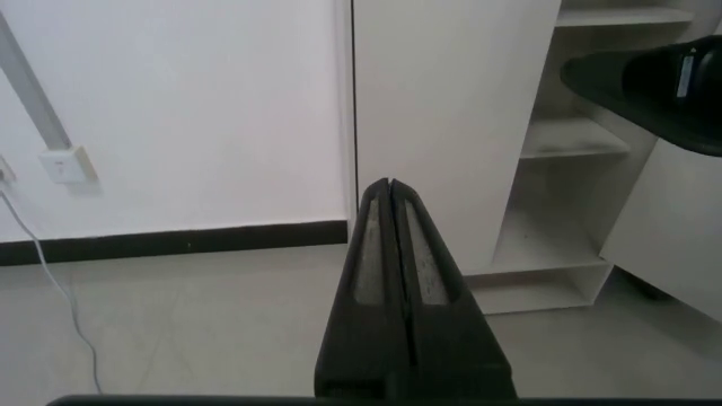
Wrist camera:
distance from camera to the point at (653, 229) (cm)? 52.2 cm.
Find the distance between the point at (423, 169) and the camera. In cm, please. 46.2 cm.
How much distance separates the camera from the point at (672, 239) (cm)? 50.6 cm.
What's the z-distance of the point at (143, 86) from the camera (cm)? 58.5 cm.
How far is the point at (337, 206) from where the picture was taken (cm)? 73.9 cm.
